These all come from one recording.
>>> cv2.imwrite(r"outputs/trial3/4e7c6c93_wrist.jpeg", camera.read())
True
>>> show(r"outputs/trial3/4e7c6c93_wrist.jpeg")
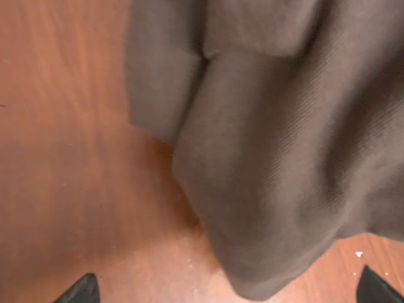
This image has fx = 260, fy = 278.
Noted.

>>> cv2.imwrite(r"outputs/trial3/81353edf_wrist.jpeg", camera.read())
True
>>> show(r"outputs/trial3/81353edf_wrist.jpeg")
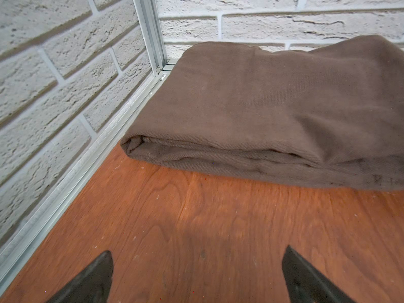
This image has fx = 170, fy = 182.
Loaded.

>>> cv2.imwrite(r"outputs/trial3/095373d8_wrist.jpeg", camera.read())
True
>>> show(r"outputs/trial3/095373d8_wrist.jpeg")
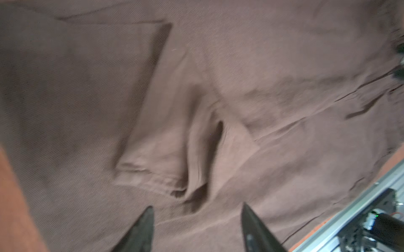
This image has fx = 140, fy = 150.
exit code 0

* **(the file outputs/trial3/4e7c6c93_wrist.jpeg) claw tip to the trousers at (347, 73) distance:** 8.3 cm.
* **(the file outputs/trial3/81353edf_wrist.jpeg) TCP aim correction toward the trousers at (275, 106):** Right by 10.3 cm, up by 4.4 cm.
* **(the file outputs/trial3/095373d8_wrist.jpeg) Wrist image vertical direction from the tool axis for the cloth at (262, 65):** Up.
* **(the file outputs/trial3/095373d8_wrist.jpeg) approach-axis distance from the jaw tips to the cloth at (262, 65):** 16.2 cm.
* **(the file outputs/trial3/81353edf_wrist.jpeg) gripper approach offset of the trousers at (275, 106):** 16.5 cm.
